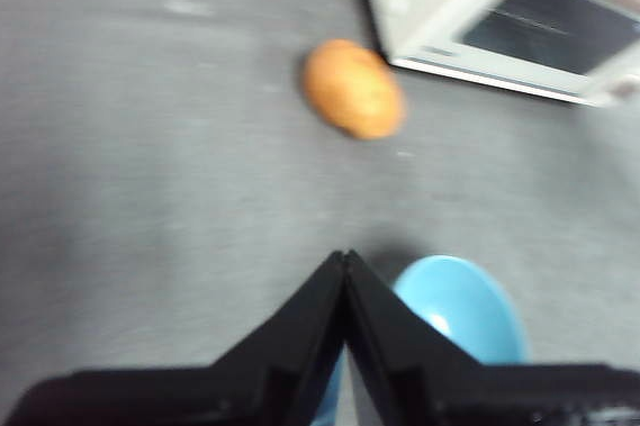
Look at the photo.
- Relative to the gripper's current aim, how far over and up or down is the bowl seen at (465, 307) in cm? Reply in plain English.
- Needs 9.2 cm right and 17.1 cm down to point at the bowl.
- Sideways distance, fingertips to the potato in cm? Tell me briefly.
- For the potato: 0.7 cm right.
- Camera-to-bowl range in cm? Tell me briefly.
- Close to 39.5 cm.
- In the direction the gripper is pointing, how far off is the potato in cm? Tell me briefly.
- Estimated 30.5 cm.
